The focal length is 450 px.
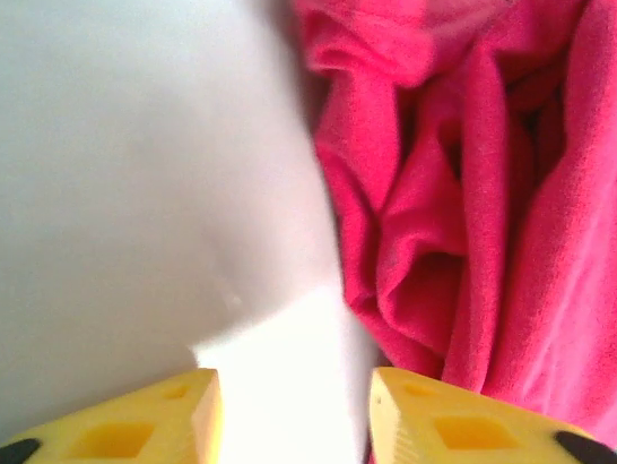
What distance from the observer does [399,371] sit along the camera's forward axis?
0.09 metres

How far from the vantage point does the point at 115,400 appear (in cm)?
7.5

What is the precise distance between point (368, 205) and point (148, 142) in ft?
0.18

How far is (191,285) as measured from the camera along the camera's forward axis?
0.284 feet

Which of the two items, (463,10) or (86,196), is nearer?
(86,196)

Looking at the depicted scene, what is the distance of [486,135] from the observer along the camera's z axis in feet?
0.30

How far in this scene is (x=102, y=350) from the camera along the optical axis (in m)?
0.08

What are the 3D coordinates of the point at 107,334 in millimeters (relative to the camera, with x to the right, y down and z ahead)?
(-35, 18, 76)

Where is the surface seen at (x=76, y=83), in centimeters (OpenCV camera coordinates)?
(-3.5, -2.3, 6.5)

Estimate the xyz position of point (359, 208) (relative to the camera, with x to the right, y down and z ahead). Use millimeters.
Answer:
(12, -6, 109)

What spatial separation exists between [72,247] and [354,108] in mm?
61

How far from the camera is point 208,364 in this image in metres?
0.09

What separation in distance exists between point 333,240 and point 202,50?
2.24 inches

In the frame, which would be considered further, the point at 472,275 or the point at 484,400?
the point at 472,275

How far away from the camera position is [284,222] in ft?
0.33

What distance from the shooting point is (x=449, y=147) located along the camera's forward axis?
0.340 ft

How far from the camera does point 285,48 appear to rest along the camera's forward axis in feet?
0.30

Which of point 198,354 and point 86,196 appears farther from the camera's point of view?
point 198,354

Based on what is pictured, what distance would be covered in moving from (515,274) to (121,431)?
8.2 centimetres

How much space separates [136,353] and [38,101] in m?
0.05
